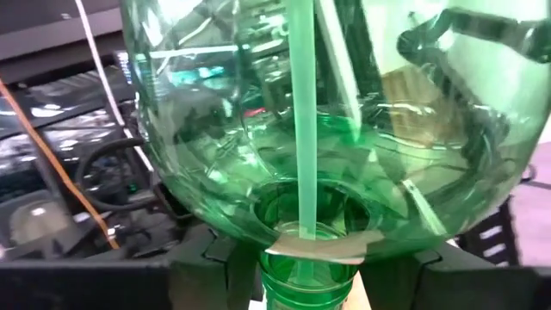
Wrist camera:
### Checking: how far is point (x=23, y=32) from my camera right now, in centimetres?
217.7 centimetres

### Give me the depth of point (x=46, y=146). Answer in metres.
2.626 metres

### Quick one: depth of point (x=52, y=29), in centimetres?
219.3 centimetres

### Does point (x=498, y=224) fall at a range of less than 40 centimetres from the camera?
no

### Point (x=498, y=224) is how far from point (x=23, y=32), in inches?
124.0 inches

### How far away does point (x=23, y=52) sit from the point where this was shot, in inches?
86.5 inches

